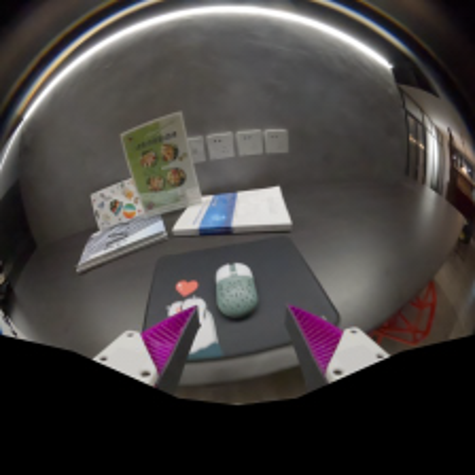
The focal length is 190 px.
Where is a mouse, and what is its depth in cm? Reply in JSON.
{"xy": [236, 293], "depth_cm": 25.5}
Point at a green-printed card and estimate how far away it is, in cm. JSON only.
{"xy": [160, 164], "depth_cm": 51.2}
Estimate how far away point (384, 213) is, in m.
0.483
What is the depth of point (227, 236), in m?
0.448
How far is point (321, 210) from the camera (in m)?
0.522
